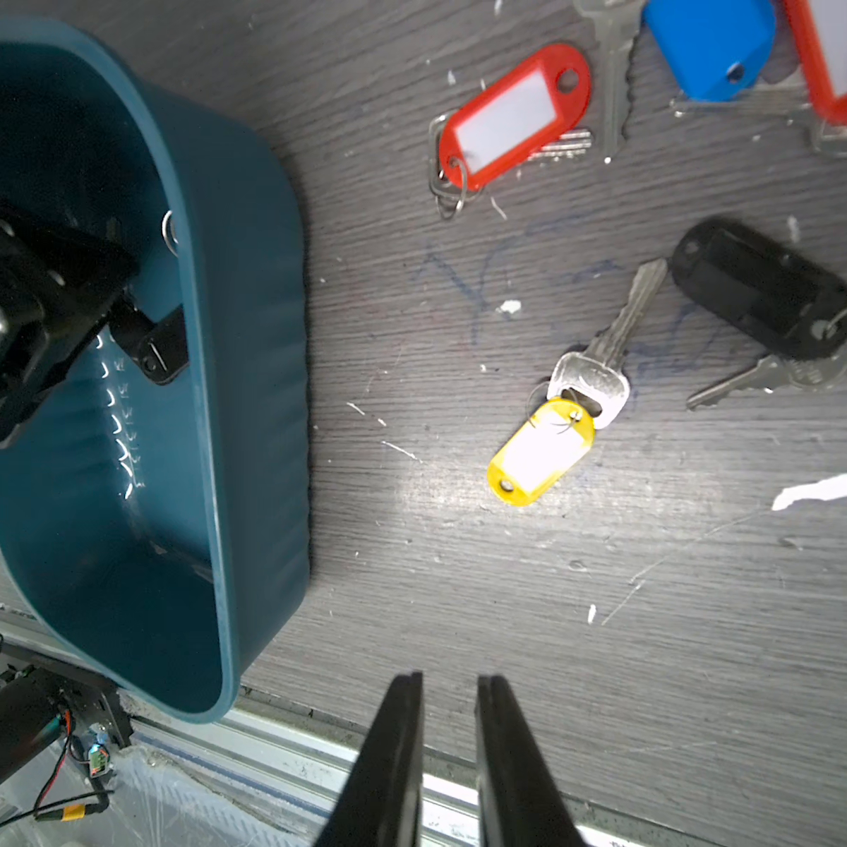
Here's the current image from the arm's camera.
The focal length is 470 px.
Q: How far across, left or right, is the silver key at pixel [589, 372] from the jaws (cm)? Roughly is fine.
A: 4 centimeters right, roughly.
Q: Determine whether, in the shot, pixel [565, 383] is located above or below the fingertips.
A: In the shot, pixel [565, 383] is above the fingertips.
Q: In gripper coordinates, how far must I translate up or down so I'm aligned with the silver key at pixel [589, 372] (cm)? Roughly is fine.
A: Go 3 centimeters up.
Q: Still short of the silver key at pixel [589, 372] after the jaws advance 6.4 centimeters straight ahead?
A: Yes
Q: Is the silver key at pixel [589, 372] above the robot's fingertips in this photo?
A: Yes.
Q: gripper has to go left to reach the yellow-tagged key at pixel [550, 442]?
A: No
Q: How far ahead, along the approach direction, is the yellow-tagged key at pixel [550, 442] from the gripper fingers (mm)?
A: Approximately 86 millimeters.
